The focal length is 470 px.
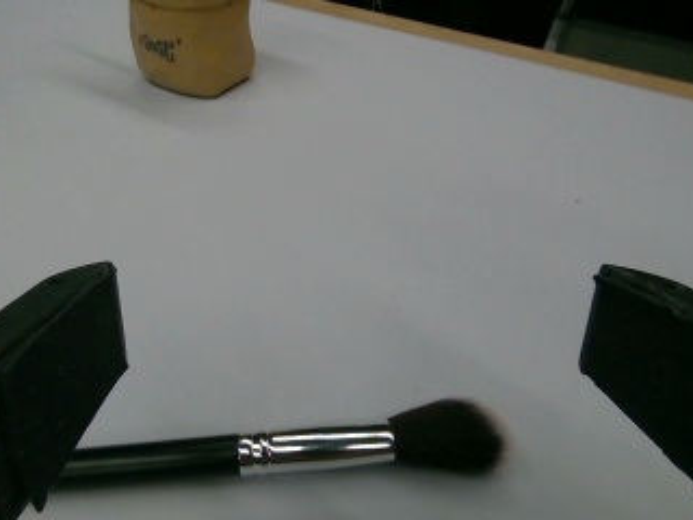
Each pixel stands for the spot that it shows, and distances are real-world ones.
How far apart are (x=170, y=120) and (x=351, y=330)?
7.65 inches

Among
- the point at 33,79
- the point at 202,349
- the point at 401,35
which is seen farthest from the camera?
the point at 401,35

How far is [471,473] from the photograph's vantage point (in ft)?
0.488

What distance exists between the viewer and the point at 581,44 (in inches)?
58.73

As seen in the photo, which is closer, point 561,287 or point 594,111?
point 561,287

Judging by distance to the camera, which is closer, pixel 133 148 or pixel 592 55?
pixel 133 148

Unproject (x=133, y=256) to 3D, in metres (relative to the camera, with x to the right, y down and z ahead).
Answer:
(-0.096, -0.001, 0.202)

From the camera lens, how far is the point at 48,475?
0.202 ft

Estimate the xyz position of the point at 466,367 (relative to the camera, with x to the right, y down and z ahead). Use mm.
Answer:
(44, 40, 176)

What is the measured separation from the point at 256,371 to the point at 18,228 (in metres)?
0.143

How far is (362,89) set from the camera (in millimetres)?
334

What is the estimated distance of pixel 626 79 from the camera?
0.387 meters

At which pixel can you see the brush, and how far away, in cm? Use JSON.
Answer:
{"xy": [284, 449], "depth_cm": 13.6}

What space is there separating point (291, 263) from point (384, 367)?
2.50 inches

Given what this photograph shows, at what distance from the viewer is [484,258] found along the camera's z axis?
219 millimetres

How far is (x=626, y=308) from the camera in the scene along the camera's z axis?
8.5 cm

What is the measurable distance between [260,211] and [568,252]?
0.147 m

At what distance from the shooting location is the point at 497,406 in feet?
0.546
